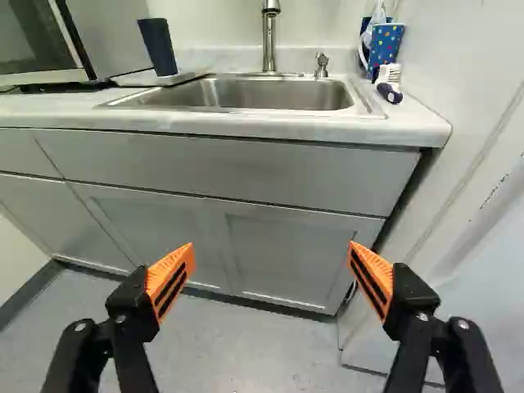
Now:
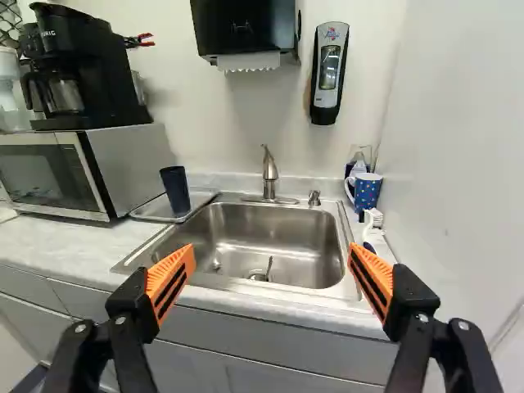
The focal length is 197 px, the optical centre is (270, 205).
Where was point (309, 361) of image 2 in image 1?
[311, 191]
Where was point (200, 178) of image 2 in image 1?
[189, 56]
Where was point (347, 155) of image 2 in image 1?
[363, 12]
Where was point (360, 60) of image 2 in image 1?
out of view
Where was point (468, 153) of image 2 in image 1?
out of view
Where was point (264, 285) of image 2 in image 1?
[264, 110]
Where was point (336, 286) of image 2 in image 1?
[346, 109]
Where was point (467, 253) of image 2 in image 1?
[505, 0]
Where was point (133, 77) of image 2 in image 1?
out of view
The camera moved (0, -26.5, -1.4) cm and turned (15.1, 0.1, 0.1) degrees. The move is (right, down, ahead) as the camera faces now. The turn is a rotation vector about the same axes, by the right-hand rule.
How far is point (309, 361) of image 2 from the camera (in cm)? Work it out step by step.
Same point in image 1: (311, 191)
Lens distortion: small
Without the rotation = (311, 191) rotated by (-15.1, -0.1, -0.1) degrees = (311, 243)
Disparity in y = 243 - 361 = -118 px
Pixels from centre = 243 - 205 = 38 px
Depth = (focal length · move down - pixels from centre · move ahead) / disparity = (197 · (-26.5) - 38 · (-1.4)) / (-118) = (-5220.5 - (-53.2)) / (-118) = -5167.3 / (-118) = 43.8 cm
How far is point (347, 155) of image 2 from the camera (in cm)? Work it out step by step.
Same point in image 1: (363, 12)
Lens distortion: too large to triangulate
Estimated depth ≈ 83.8 cm
